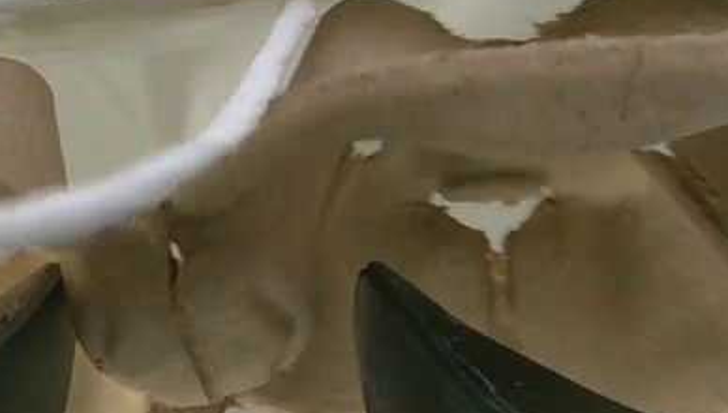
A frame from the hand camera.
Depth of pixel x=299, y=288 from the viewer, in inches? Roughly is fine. 5 inches
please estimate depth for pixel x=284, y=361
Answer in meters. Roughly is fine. 0.13 meters
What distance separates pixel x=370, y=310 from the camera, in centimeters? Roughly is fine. 13 centimeters
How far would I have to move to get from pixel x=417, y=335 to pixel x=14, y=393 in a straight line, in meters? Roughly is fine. 0.05 meters
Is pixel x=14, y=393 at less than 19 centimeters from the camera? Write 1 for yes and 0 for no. 1
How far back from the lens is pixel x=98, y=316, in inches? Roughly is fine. 5 inches
